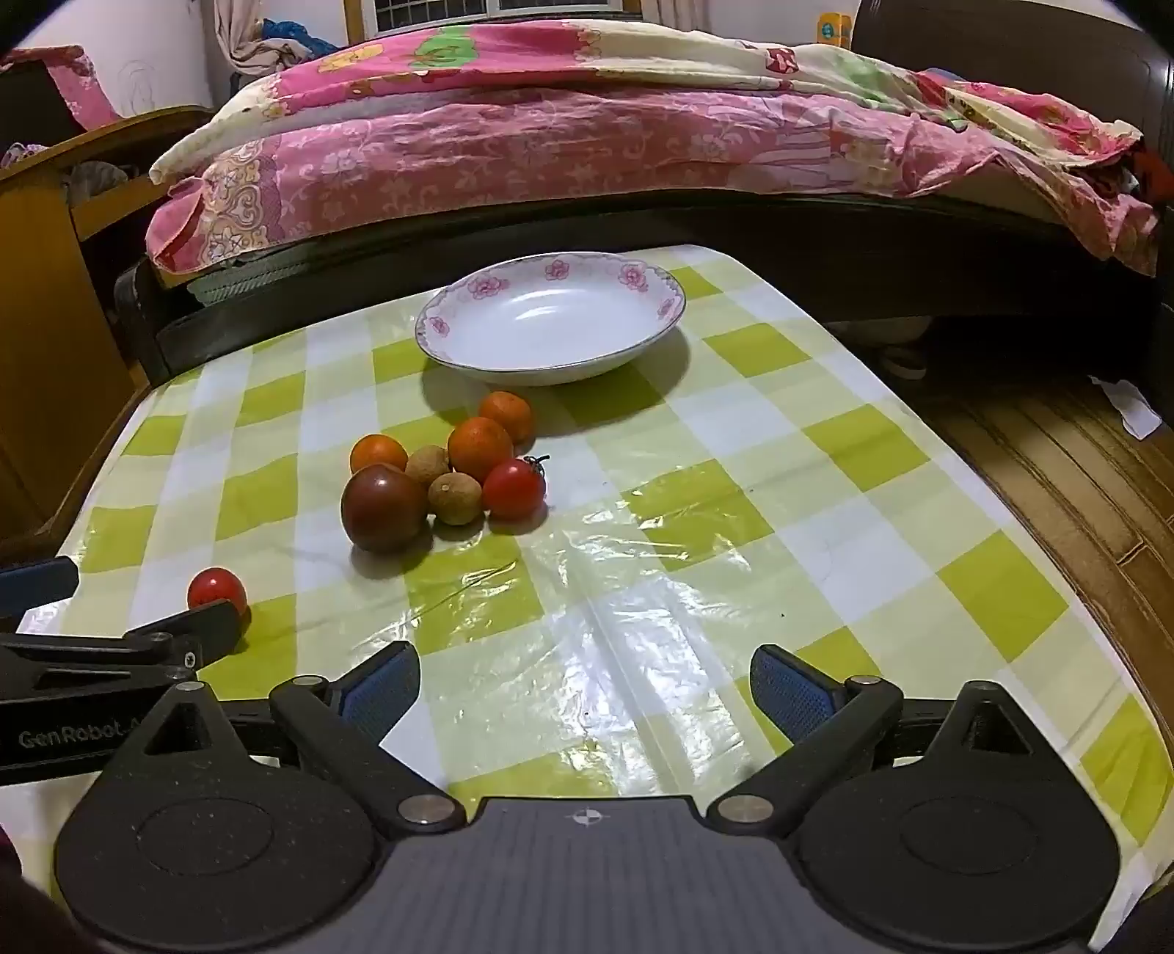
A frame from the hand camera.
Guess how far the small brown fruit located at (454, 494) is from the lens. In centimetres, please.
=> 24.4 cm
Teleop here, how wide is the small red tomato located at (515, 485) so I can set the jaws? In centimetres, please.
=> 2.9 cm
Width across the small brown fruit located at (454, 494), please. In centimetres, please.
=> 2.5 cm
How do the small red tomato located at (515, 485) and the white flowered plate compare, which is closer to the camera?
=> The small red tomato
